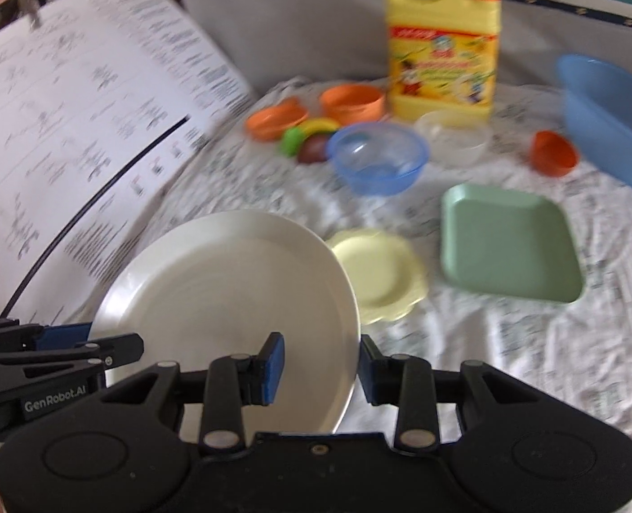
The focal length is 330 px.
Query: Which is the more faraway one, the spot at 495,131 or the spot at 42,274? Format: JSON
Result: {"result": "spot at 495,131"}
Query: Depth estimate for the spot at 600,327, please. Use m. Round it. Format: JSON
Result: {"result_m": 0.21}
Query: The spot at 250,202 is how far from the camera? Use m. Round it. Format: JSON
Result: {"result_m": 0.38}
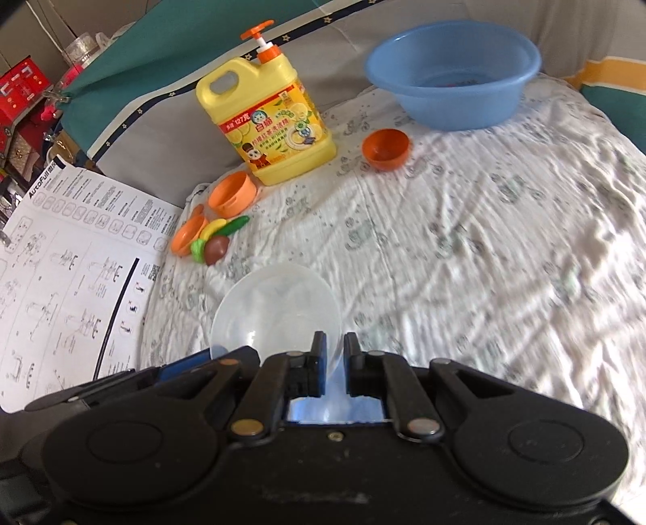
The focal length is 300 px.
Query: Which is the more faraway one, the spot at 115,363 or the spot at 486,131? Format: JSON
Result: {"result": "spot at 115,363"}
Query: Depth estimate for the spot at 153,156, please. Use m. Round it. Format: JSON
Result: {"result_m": 0.62}
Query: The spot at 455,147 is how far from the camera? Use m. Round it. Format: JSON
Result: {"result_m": 0.36}
